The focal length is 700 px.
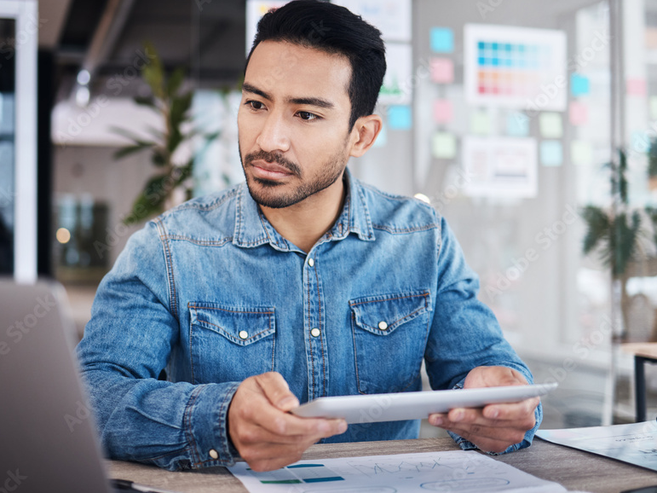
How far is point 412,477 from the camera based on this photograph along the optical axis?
2.91 feet

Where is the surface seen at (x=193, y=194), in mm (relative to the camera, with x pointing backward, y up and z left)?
(-4949, 370, 950)

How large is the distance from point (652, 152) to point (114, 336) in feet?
11.0

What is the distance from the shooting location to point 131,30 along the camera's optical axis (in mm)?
8315

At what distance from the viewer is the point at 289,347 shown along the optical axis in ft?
4.39

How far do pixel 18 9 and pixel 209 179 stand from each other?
1837mm

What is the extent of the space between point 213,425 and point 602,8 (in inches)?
146

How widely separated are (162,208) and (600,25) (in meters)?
2.98

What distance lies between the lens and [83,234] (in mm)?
16931

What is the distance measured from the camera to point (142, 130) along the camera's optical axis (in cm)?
1301

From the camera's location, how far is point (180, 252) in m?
1.33

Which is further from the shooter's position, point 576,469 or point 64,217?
point 64,217

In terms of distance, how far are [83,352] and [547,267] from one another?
3.22m

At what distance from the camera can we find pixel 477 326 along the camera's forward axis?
1.39m

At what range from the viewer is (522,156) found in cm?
391

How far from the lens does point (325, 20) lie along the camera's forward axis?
139 cm

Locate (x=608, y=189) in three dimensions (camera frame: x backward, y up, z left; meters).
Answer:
(-3.80, 0.31, -1.52)

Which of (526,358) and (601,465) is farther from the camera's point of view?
(526,358)

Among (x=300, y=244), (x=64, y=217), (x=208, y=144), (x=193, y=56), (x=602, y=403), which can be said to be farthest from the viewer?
(x=64, y=217)

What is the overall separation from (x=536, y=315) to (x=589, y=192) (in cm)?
74

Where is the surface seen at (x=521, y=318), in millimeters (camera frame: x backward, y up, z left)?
(-3946, -405, -1083)

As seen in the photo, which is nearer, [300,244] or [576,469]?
[576,469]

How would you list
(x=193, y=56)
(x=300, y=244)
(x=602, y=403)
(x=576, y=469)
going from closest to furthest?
1. (x=576, y=469)
2. (x=300, y=244)
3. (x=602, y=403)
4. (x=193, y=56)
